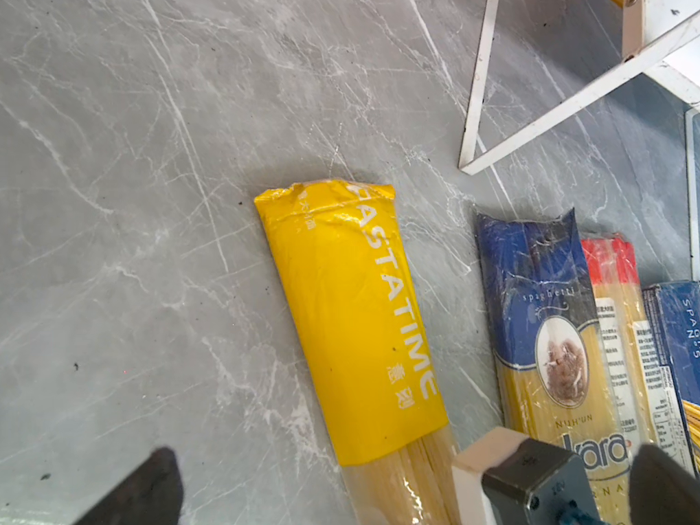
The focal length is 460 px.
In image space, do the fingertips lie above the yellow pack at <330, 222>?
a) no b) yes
a)
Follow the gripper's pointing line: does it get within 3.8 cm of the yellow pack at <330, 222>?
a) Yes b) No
b)
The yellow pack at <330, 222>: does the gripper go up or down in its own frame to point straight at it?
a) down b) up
a)
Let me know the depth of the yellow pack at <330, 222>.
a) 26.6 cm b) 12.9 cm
a)
